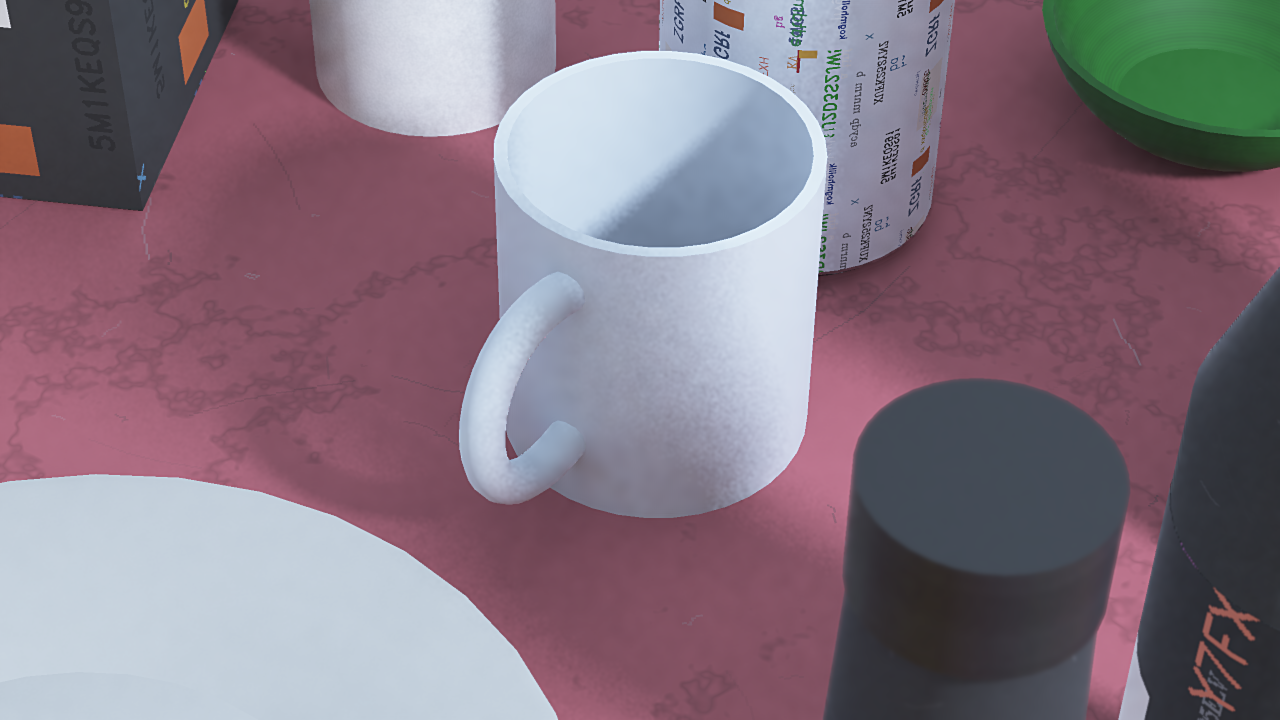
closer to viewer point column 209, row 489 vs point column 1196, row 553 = point column 1196, row 553
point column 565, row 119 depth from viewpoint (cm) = 58.3
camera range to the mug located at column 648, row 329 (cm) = 54.2
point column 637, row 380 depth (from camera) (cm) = 55.3
